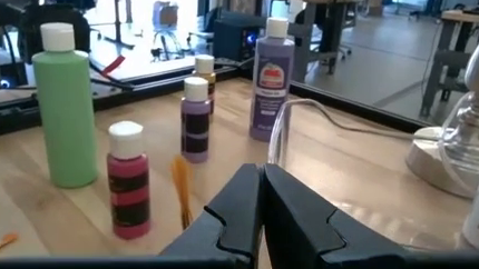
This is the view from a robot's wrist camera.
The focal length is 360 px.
<question>Check the length of the green bottle. Roughly is fine.</question>
<answer>16 cm.</answer>
